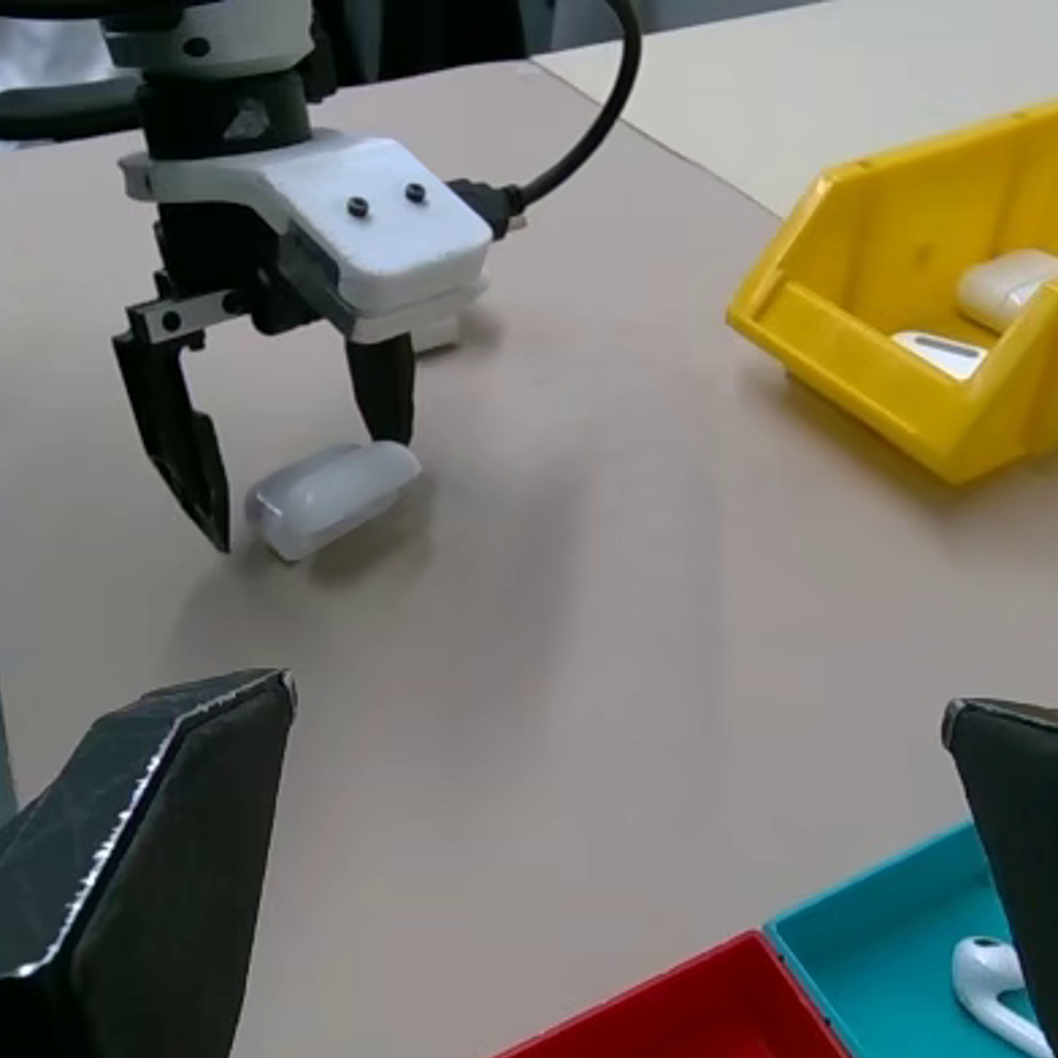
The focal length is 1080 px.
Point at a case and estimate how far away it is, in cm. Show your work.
Location: (334, 496)
Edge pixels: (259, 533), (407, 448)
Span in the image = sqrt((407 - 259)**2 + (533 - 448)**2) = 171 px
True span ~ 6.0 cm
Depth = focal length * true span / span in the image = 1080 * 6.0 / 171 = 37.9 cm
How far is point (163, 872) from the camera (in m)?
0.068
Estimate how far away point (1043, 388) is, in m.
0.376
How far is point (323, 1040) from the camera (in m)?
0.249
